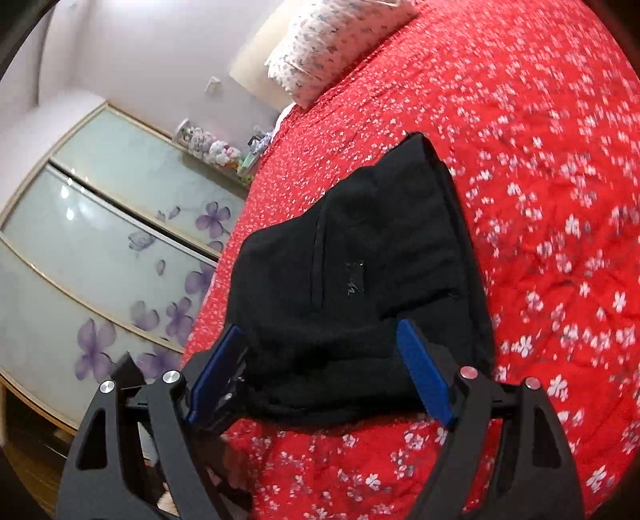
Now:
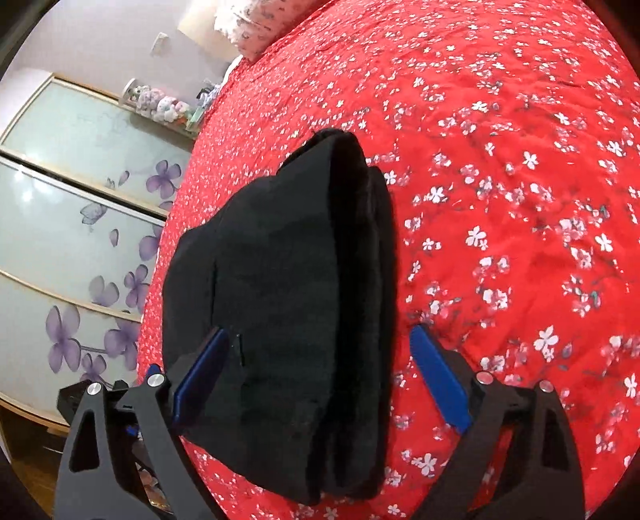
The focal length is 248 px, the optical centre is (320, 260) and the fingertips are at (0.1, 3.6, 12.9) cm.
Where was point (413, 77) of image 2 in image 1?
[456, 108]
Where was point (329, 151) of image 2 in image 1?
[421, 144]
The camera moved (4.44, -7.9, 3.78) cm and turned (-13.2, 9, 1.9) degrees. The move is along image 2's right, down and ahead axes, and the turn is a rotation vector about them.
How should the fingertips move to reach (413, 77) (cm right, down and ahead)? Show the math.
Same point in image 1: (456, 108)
Lens distortion: too large to triangulate
Depth by eye ≈ 16.1 cm
Right of the camera ≈ 8.1 cm
Down from the camera ≈ -16.1 cm
From the fingertips = (right, down, depth) - fingertips = (8.1, -16.1, 16.1) - (0.1, 3.6, 12.9) = (8.0, -19.7, 3.2) cm
Would closing now pinch that exact spot? no
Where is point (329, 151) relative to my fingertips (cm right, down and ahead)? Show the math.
Same point in image 1: (421, 144)
Lens distortion: too large to triangulate
Depth by eye ≈ 13.0 cm
Right of the camera ≈ 0.5 cm
Down from the camera ≈ -6.2 cm
From the fingertips = (right, down, depth) - fingertips = (0.5, -6.2, 13.0) - (0.1, 3.6, 12.9) = (0.4, -9.8, 0.1) cm
Would closing now pinch that exact spot? no
